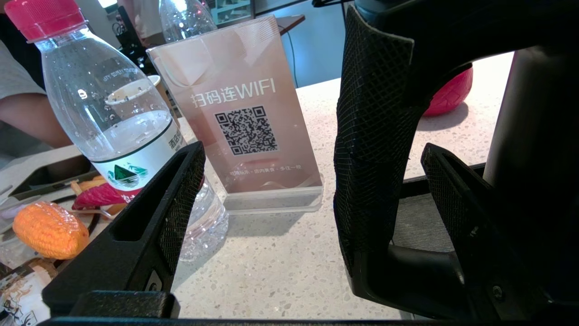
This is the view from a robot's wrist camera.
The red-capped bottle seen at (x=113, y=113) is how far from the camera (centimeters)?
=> 18.0 cm
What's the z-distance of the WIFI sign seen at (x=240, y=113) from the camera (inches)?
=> 9.4 in
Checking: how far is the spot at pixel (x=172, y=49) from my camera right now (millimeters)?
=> 213 mm
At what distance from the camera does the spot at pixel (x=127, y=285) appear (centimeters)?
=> 6.4 cm
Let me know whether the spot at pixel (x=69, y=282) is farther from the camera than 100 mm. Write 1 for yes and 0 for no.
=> 0
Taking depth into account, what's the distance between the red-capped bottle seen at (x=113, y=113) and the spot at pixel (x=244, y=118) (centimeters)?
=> 9.5 cm
